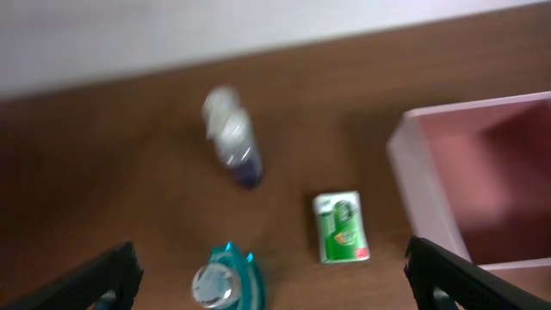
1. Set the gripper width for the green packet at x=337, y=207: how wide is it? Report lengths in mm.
approx. 55 mm
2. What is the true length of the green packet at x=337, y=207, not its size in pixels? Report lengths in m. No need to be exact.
approx. 0.09 m
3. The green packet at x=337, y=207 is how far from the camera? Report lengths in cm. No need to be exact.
approx. 37 cm
